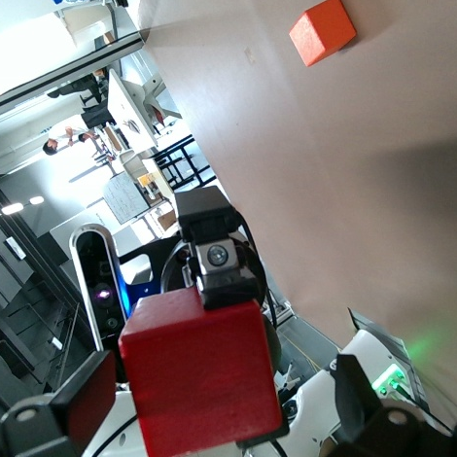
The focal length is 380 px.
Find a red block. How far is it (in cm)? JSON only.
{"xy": [196, 364], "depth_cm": 15.1}
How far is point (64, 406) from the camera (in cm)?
11.3
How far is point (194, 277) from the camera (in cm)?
18.6
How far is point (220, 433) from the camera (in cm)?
15.7
